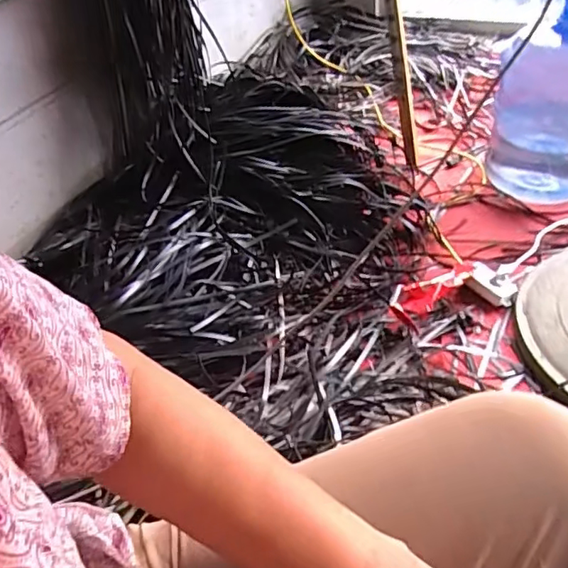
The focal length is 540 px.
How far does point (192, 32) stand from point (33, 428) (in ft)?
4.274

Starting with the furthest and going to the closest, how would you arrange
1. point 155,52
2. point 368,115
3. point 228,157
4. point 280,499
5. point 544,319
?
point 368,115 → point 228,157 → point 155,52 → point 544,319 → point 280,499

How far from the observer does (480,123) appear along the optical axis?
159.4 cm

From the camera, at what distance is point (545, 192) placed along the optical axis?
1.326 metres

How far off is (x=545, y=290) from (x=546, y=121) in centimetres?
46.7

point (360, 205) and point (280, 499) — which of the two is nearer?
point (280, 499)

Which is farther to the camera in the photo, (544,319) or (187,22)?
(187,22)

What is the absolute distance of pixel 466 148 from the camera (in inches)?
60.30

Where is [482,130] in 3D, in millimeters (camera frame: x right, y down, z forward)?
(586, -459, 1593)

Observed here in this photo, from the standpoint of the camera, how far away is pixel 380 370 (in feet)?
3.258

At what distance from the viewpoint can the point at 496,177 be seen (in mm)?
1396

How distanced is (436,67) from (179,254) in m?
1.326

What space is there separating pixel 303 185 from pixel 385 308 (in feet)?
1.256

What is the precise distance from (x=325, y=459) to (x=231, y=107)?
1.179 meters

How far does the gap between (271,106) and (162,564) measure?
4.025 ft

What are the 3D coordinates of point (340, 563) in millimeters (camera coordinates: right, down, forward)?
(30, 152, 312)

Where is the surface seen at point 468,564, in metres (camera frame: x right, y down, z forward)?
(0.117, 0.177, 0.366)

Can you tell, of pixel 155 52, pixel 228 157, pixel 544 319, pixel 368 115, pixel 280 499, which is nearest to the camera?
pixel 280 499

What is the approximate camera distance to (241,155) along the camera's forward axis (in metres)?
1.335

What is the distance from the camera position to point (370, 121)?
1.689m

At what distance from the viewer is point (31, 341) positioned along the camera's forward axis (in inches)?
9.05

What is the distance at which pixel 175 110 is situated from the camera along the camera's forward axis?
1.342 metres
